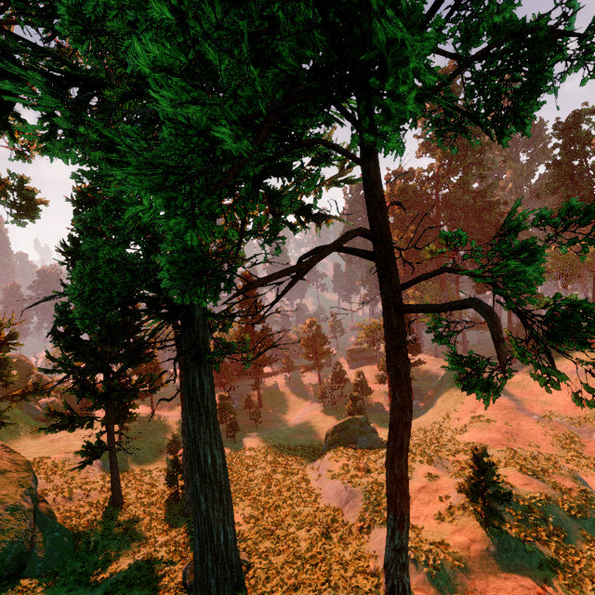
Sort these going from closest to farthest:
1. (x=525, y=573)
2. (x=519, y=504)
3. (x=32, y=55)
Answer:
(x=525, y=573), (x=32, y=55), (x=519, y=504)

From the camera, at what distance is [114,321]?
69.5ft

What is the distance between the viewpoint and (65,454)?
2862 centimetres

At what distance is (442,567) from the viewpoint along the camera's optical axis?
11477 millimetres

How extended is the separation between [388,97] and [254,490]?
26.4 meters

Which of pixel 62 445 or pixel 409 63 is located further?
pixel 62 445

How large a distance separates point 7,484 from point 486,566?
80.9 ft

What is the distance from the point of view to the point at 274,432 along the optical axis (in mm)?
41094

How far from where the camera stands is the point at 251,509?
19875mm

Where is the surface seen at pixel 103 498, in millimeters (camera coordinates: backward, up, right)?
(-23438, -15857, -15271)

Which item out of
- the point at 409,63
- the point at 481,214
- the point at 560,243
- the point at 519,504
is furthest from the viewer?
the point at 481,214

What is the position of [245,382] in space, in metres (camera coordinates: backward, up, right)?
(-66.12, -18.91, -11.47)

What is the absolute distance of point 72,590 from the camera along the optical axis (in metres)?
14.4

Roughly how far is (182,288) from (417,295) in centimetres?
5799

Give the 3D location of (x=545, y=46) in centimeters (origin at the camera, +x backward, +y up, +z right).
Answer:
(-467, 395, 389)

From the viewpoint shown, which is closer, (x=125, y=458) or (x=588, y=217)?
(x=588, y=217)

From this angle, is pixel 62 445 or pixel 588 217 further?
pixel 62 445

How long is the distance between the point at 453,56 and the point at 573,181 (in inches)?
2258

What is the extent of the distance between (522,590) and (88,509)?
86.6ft

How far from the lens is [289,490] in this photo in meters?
22.5

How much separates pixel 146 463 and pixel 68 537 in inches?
663

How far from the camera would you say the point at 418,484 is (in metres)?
16.6

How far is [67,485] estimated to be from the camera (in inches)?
984
